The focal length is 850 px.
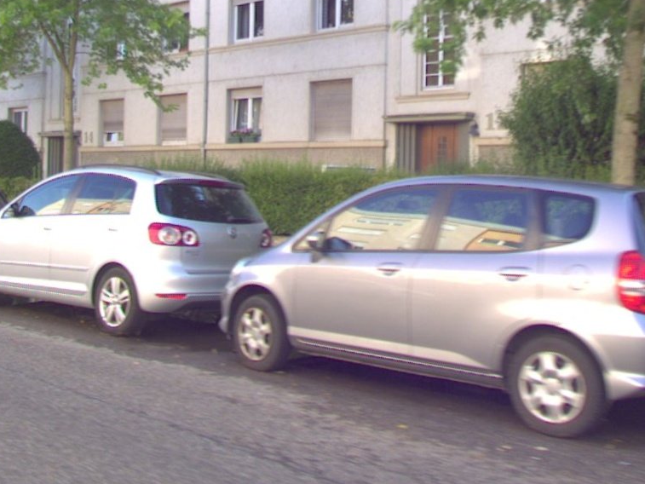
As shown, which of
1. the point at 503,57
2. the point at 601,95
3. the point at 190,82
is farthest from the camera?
the point at 190,82

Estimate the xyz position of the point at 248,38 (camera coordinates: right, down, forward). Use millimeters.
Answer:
(-2309, -6144, 25961)

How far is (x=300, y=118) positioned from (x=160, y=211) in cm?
1681

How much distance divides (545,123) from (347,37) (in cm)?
1049

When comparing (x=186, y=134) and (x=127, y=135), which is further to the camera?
(x=127, y=135)

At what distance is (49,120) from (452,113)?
1913cm

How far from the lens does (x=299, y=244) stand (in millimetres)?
6299

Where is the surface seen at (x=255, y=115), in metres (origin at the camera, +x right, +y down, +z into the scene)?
(-2.11, -3.86, 26.40)

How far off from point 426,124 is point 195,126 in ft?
28.6

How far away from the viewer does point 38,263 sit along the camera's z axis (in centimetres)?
870

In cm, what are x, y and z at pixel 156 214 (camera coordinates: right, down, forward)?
(-150, -25, 776)

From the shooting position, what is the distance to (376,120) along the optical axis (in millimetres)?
22351

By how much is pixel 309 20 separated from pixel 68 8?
30.3 ft

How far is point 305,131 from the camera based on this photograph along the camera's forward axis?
24163 mm

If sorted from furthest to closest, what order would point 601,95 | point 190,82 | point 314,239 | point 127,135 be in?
point 127,135, point 190,82, point 601,95, point 314,239

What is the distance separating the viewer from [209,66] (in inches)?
1056

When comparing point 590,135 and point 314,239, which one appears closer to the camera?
point 314,239

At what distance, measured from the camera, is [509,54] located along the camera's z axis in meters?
19.6

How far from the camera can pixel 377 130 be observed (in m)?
22.4

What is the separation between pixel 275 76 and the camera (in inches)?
979

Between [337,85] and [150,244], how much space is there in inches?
649

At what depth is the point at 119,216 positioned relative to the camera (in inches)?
314

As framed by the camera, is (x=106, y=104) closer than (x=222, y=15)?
No
